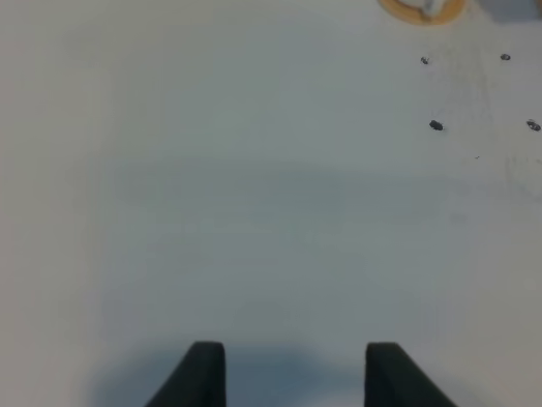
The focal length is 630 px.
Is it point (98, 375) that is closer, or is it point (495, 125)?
point (98, 375)

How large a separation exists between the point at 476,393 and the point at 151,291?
182 mm

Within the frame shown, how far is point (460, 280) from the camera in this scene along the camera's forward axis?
36.3cm

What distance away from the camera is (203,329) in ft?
1.111

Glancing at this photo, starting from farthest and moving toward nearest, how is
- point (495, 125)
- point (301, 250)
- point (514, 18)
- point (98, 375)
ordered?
point (514, 18) > point (495, 125) > point (301, 250) > point (98, 375)

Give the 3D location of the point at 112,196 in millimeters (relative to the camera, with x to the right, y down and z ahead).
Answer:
(-95, -4, 379)

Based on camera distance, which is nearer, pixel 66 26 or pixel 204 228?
pixel 204 228

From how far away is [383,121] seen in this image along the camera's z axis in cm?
42.1

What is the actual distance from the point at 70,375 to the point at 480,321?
8.73 inches

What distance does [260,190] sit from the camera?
15.23 inches

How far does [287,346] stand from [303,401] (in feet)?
0.097

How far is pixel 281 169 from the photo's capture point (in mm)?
396

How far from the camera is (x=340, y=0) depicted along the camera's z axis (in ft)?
1.577

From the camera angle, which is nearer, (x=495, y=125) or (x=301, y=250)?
(x=301, y=250)

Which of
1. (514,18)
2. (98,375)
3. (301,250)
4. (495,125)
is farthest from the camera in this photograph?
(514,18)

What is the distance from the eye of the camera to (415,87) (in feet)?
1.441

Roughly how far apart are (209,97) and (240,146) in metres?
0.045

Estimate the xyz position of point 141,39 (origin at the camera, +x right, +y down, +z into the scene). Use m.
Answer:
(-0.091, -0.115, 0.446)

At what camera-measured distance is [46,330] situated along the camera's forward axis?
33.4 cm

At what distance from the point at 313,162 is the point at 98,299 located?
6.10 inches

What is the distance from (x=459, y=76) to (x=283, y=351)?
0.240 m

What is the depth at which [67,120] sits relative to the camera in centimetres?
40.6

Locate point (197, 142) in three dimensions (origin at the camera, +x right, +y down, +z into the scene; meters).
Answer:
(-0.047, -0.039, 0.402)
